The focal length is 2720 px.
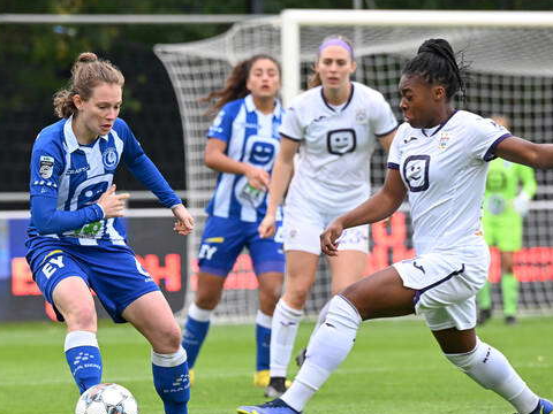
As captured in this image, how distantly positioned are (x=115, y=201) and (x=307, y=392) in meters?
1.27

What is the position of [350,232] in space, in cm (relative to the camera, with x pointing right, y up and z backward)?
(48, -17, -1769)

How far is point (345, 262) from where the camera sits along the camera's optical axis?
57.6 ft

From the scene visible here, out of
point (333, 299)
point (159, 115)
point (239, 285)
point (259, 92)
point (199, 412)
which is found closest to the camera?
point (333, 299)

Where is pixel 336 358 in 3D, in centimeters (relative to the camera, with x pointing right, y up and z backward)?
(27, -68, -1215)

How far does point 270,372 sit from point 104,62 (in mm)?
5804

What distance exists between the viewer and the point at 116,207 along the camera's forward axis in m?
12.3

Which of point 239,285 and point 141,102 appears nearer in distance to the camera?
point 239,285

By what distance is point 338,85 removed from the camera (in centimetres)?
1741

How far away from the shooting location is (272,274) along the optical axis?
19.0 meters

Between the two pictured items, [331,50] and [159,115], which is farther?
[159,115]

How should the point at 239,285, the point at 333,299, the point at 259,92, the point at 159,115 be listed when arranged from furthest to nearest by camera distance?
1. the point at 159,115
2. the point at 239,285
3. the point at 259,92
4. the point at 333,299

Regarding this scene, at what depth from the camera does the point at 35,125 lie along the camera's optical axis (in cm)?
4771

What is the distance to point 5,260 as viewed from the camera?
30.8 meters

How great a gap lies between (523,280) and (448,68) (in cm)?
2257

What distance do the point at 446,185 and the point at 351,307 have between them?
75 centimetres

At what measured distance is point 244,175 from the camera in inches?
752

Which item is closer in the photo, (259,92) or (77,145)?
(77,145)

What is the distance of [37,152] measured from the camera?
12.4 m

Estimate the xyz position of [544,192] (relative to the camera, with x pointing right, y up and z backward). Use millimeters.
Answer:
(3507, 189, -35671)

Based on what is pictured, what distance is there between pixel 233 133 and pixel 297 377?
7632mm

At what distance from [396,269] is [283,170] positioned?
18.0 ft

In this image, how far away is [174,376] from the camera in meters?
12.8
